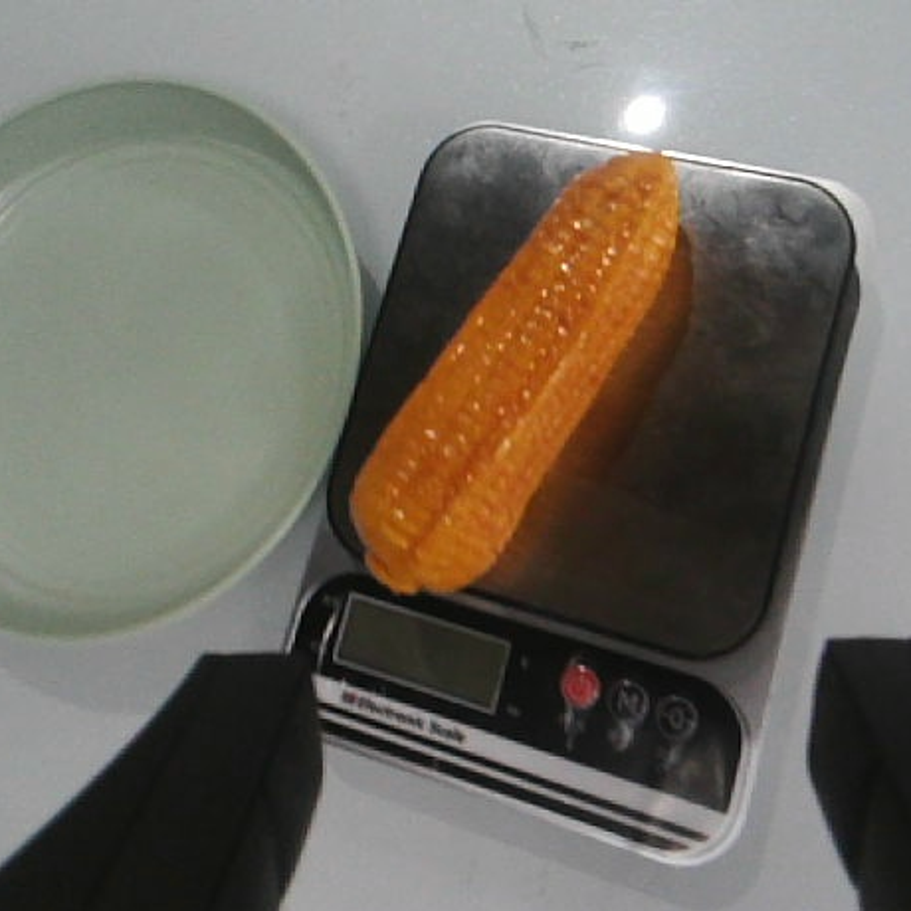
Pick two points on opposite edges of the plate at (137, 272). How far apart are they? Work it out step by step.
Real size ≈ 19.3 cm
Edge pixels: (137, 84), (137, 624)
Size in pixels = 624 − 84 = 540 px
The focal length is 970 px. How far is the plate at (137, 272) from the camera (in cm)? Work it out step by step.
Distance from the camera = focal length × real size / size in pixels = 970 × 19.3 / 540 = 34.7 cm
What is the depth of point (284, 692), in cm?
10.6
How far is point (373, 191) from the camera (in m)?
0.358
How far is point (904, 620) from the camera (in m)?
0.297
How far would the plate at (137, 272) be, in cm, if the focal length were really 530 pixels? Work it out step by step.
Distance from the camera = focal length × real size / size in pixels = 530 × 19.3 / 540 = 18.9 cm
